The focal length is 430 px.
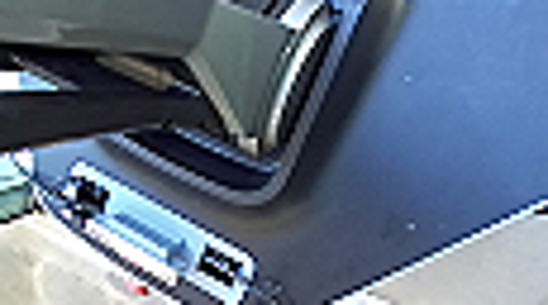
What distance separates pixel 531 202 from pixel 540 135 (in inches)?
1.85

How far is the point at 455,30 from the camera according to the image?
0.323 m

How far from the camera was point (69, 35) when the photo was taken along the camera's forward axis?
0.447ft

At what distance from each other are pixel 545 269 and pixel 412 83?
1.418 ft

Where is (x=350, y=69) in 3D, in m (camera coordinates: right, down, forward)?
(0.058, -0.064, 0.341)

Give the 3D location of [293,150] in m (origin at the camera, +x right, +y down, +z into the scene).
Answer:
(0.014, -0.002, 0.338)

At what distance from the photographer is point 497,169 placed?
32.3 cm

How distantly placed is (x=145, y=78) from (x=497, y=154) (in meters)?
0.250

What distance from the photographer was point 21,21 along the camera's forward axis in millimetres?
116

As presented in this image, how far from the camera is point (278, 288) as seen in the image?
0.377 metres

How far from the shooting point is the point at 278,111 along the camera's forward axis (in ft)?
0.947

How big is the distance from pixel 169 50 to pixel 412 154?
0.216 meters

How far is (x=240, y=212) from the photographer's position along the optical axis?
0.379m

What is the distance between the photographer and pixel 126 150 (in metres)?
0.409

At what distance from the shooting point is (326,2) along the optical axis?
0.295 metres

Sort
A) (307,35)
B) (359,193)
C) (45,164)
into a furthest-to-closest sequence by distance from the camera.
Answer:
(45,164), (359,193), (307,35)

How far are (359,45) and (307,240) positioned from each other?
162mm

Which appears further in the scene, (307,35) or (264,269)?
(264,269)

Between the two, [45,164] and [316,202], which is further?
[45,164]

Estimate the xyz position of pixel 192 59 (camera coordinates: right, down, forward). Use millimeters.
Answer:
(-39, -45, 207)

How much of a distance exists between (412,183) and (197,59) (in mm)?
204

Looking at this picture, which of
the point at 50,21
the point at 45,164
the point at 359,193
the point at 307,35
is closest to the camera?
the point at 50,21

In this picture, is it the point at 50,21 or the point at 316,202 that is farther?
the point at 316,202
